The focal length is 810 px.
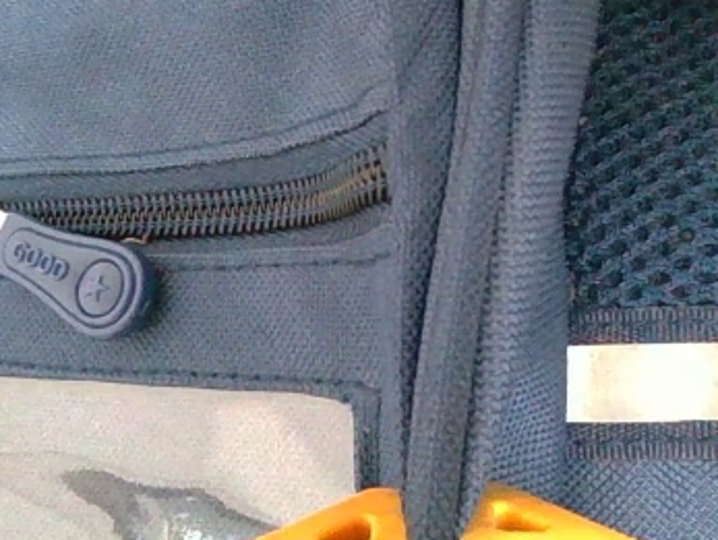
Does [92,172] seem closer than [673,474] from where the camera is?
No

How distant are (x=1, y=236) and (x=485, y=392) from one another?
0.275ft

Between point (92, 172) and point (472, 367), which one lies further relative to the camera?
point (92, 172)

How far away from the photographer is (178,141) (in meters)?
0.118

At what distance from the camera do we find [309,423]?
0.107 m

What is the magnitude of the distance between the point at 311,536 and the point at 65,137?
0.079 m

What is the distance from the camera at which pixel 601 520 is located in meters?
0.100

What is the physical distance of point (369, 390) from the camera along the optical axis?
102 mm

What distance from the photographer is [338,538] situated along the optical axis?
8.1 centimetres

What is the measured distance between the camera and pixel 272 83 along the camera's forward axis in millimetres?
110

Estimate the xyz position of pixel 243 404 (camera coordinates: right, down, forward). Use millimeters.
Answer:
(-15, 18, 112)

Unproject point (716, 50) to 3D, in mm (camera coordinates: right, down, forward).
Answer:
(49, -30, 104)

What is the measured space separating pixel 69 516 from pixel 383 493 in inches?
2.25

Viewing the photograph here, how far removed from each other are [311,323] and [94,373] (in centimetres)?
3.7

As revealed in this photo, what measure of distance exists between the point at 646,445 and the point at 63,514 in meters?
0.084

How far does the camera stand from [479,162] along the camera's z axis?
8.4 centimetres

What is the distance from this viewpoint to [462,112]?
0.089 meters

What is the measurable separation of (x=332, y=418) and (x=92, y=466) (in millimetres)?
40

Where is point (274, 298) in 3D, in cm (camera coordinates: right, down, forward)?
(-1.1, 0.4, 11.0)

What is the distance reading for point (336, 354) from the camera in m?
0.105
